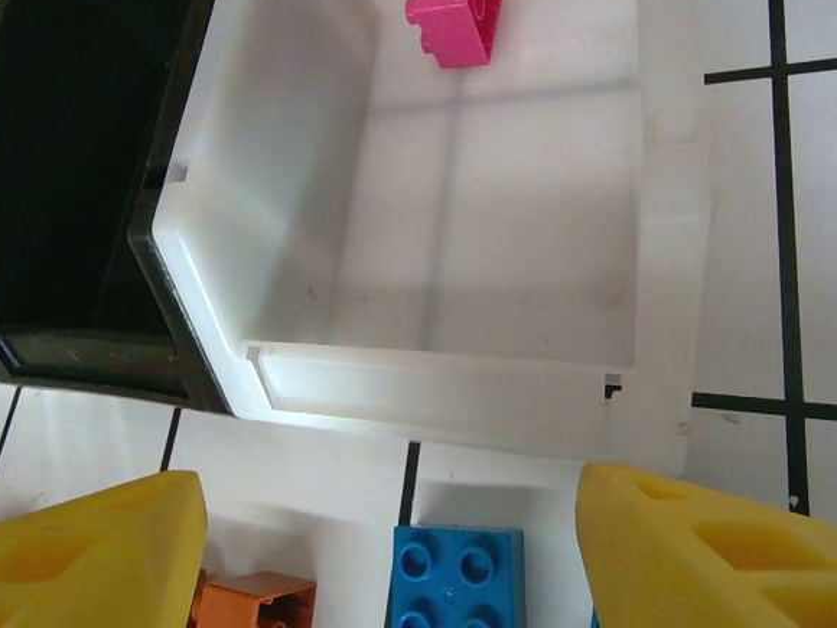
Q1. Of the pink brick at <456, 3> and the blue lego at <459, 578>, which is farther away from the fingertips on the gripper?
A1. the pink brick

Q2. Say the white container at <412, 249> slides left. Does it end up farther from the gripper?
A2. no

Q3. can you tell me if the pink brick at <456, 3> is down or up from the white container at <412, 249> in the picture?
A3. up

